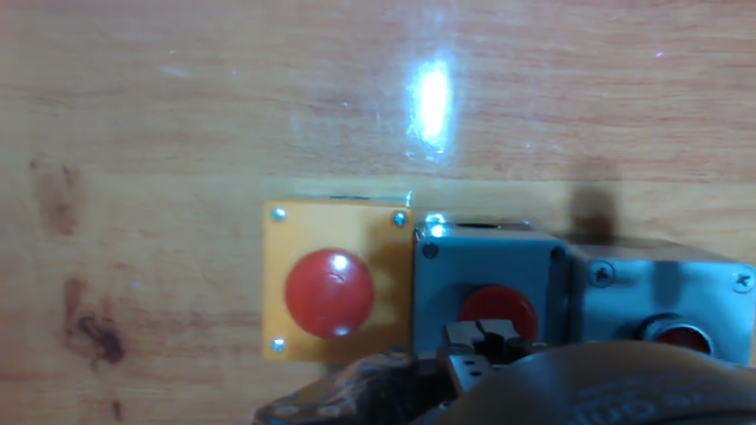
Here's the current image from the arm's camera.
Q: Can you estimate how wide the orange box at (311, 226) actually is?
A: 7.1 centimetres
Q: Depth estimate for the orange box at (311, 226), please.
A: 25.4 centimetres
